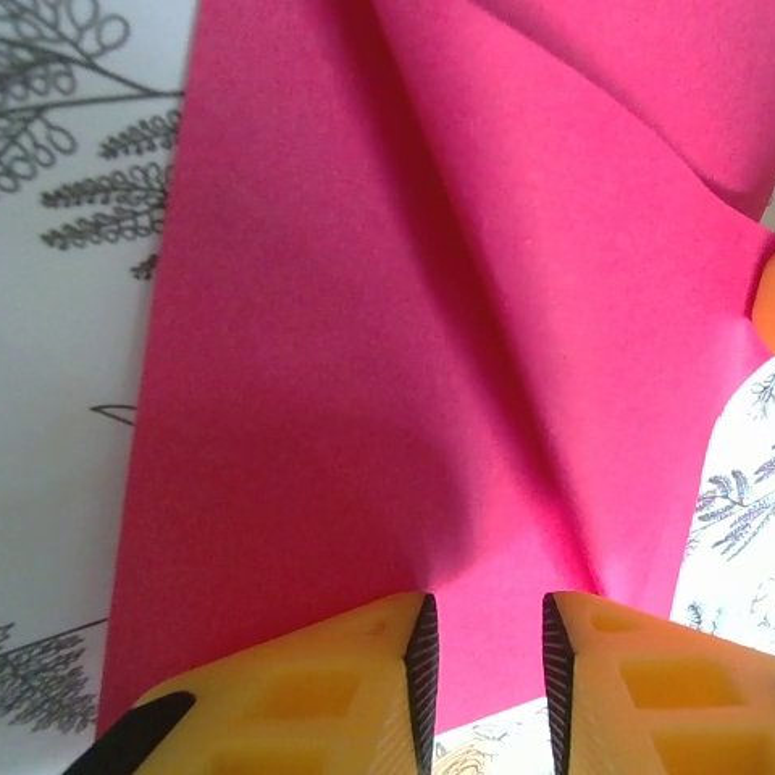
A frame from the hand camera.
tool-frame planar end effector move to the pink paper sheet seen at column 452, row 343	0.5 cm left; 4.2 cm up
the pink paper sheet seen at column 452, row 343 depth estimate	8.0 cm
